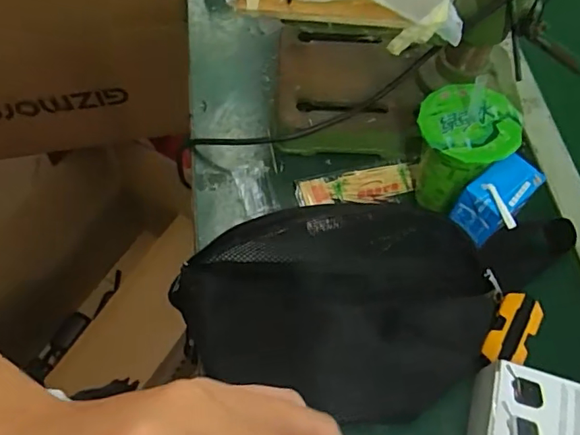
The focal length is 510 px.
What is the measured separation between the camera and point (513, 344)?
47.1cm

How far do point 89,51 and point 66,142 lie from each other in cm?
20.1

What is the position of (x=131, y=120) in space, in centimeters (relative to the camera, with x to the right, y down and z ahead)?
(-27.8, -16.9, 89.7)

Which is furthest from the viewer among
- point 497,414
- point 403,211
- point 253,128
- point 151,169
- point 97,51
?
point 151,169

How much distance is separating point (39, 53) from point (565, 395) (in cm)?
78.1

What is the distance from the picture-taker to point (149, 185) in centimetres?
111.9

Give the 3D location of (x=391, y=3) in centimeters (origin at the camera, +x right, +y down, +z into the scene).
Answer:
(8.5, -17.9, 42.9)

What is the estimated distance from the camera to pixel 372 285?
49.5cm

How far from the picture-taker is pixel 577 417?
39.8 centimetres

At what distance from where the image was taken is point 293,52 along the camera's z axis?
1.983ft

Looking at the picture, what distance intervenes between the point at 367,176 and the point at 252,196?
0.429 ft

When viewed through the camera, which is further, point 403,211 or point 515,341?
point 403,211

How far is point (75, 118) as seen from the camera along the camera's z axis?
863 millimetres

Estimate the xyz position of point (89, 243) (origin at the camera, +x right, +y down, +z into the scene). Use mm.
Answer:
(-461, 60, 1176)

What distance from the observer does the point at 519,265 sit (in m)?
0.505

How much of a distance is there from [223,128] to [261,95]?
2.66 inches

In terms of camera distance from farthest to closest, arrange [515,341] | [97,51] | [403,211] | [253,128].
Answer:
1. [97,51]
2. [253,128]
3. [403,211]
4. [515,341]

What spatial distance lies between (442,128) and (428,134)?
0.015m

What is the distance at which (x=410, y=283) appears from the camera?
1.606ft

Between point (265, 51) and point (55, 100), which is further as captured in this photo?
point (55, 100)

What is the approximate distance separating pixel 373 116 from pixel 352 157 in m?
0.051

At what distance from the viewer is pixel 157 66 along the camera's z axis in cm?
80.9

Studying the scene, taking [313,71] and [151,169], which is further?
[151,169]
